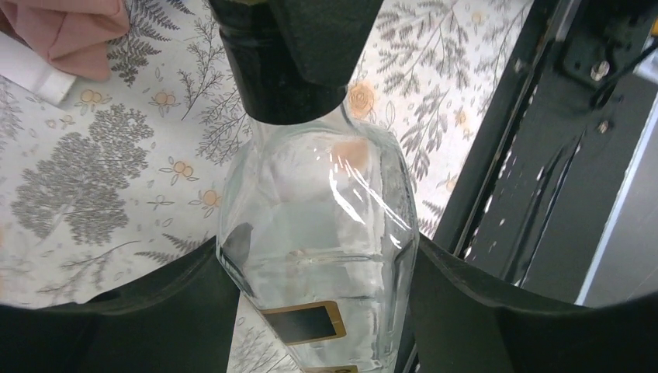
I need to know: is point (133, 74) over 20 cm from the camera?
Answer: yes
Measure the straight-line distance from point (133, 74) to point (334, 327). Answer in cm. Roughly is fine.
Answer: 28 cm
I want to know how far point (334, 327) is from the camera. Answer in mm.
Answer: 120 mm
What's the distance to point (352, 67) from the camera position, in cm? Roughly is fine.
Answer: 7 cm
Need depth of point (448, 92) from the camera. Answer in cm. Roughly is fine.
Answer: 31 cm
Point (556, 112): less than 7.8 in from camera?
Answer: no
